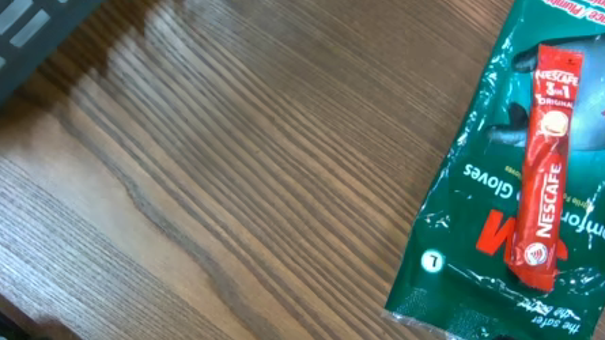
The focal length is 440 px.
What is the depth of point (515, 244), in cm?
28.1
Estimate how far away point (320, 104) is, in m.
0.302
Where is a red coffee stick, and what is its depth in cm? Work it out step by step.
Pixel: (560, 61)
Opposite edges: (528, 284), (564, 50)
Apparent span = sqrt((564 - 528)^2 + (284 - 50)^2) = 237 px
True span ≈ 15.4 cm
Distance from the camera = focal length * true span / apparent span = 440 * 15.4 / 237 = 28.6 cm
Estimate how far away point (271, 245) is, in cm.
29.8
